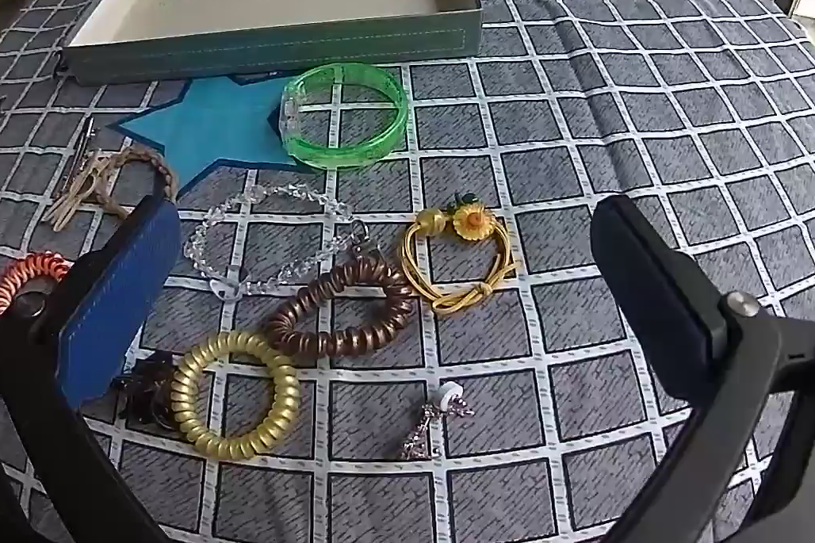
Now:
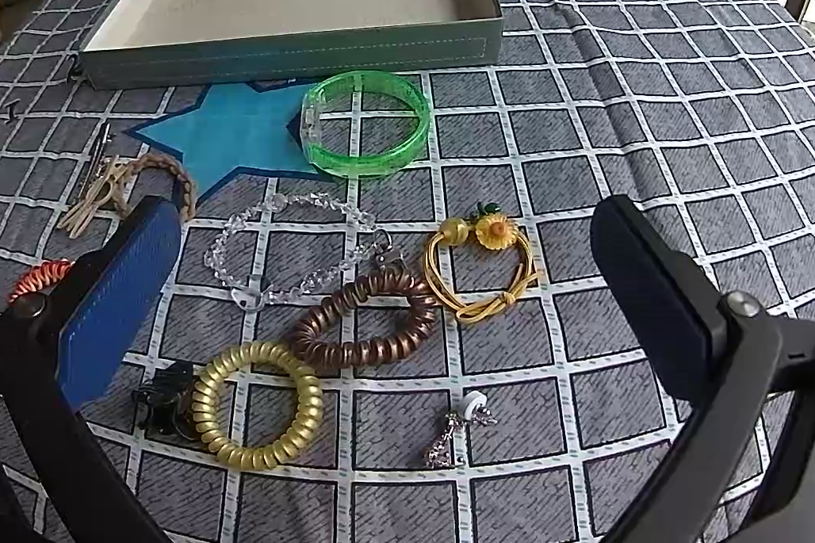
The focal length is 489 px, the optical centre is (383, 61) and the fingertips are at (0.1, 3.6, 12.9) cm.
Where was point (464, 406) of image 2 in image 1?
[441, 397]
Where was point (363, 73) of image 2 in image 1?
[343, 65]
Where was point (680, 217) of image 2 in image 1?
[662, 208]
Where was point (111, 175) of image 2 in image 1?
[94, 169]
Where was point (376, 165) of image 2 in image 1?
[355, 156]
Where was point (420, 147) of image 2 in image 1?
[399, 138]
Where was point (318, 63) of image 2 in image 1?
[298, 55]
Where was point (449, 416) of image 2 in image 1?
[425, 407]
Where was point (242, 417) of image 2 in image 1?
[220, 407]
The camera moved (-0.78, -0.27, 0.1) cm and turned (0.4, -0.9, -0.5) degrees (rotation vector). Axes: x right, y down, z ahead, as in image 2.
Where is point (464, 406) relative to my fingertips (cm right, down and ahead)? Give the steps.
Match in image 1: (441, 397)
Lens distortion: too large to triangulate
Estimated depth: about 14.7 cm
Right of the camera: about 3.0 cm
Down from the camera: about 12.8 cm
Offset = (right, down, depth) - fingertips = (3.0, 12.8, 14.7) - (0.1, 3.6, 12.9) = (2.9, 9.2, 1.8) cm
If I closed now, would that point be between the fingertips? no
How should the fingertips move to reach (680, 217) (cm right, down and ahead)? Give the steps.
Match in image 1: (662, 208)
Lens distortion: too large to triangulate
Estimated depth: about 20.9 cm
Right of the camera: about 15.4 cm
Down from the camera: about 8.0 cm
Offset = (right, down, depth) - fingertips = (15.4, 8.0, 20.9) - (0.1, 3.6, 12.9) = (15.3, 4.4, 8.0) cm
If I closed now, would that point be between the fingertips? no
